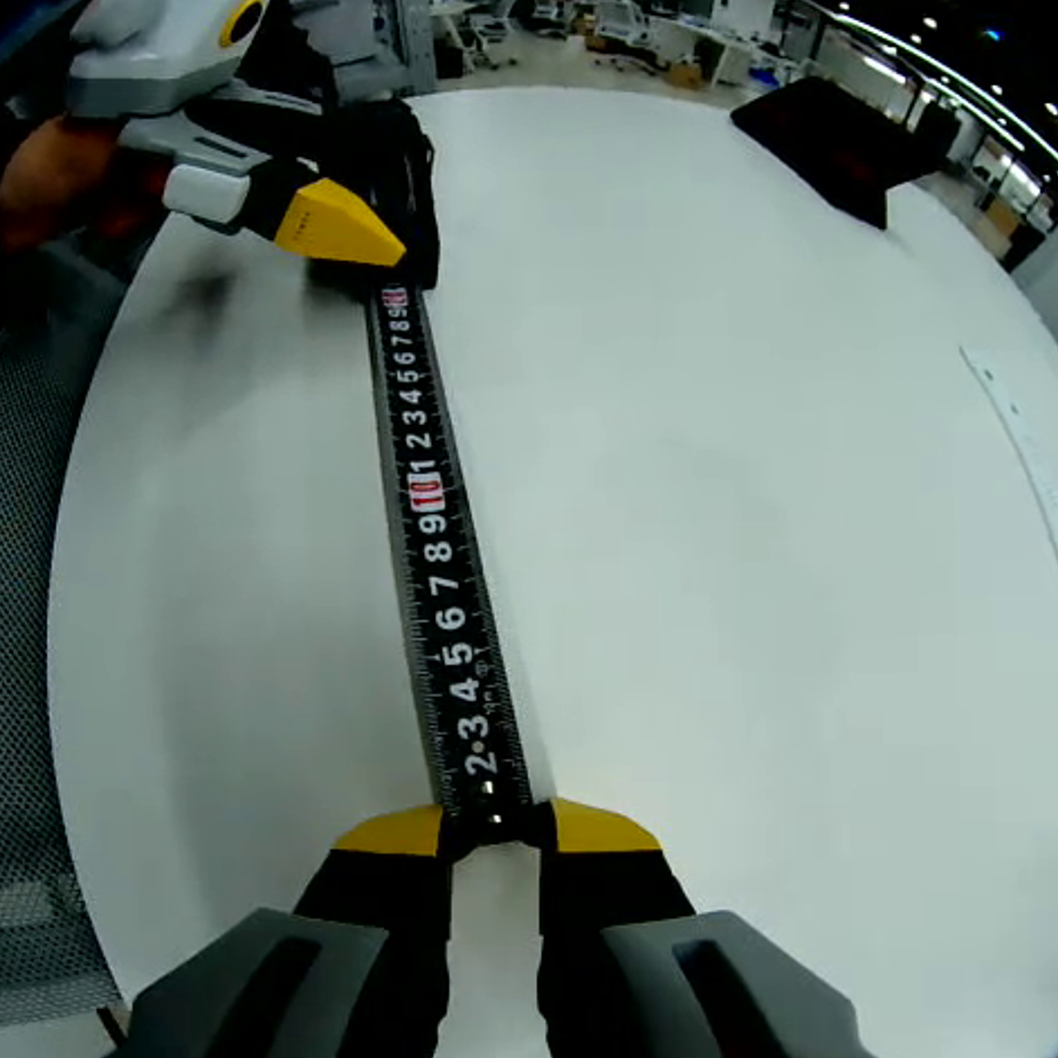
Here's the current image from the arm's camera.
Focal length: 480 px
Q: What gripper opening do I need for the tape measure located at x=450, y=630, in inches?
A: 0.9
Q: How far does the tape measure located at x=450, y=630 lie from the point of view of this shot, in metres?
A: 0.119
